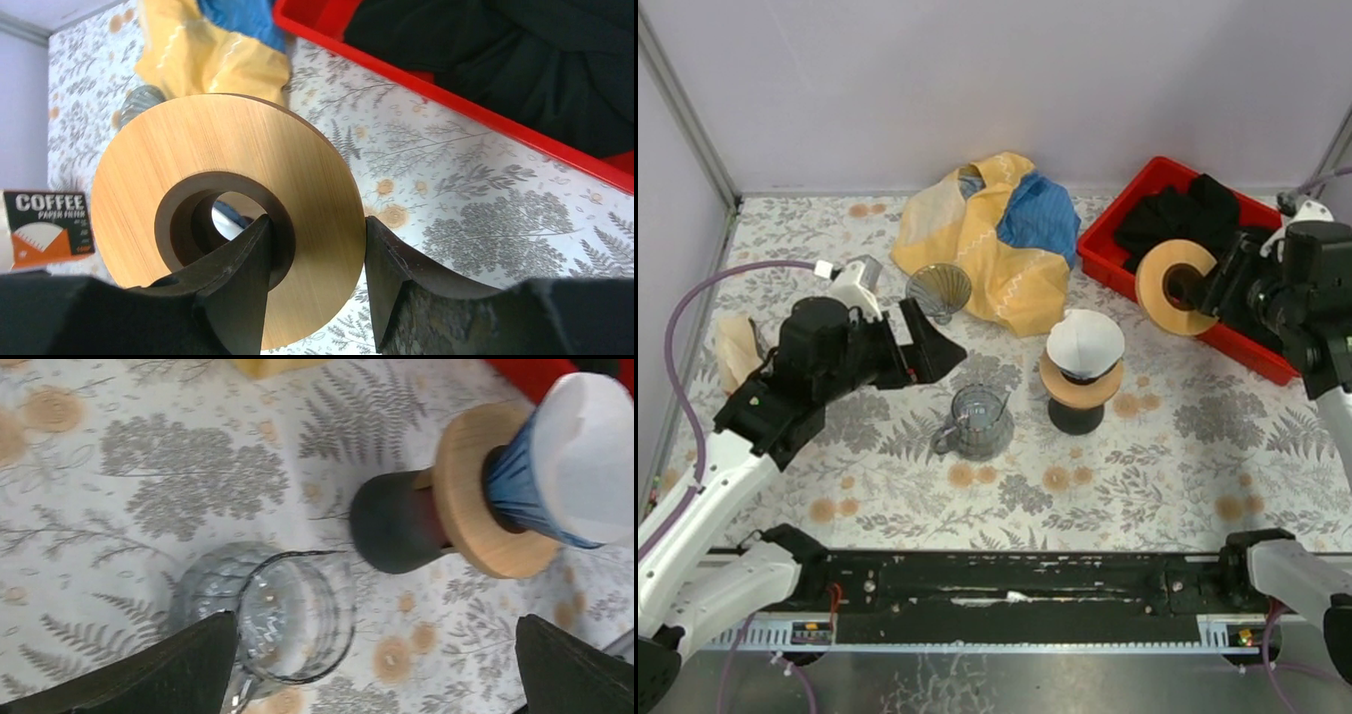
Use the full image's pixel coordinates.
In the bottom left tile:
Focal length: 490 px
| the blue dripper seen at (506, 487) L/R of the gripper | Right |
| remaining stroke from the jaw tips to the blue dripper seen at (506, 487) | 14.3 centimeters |
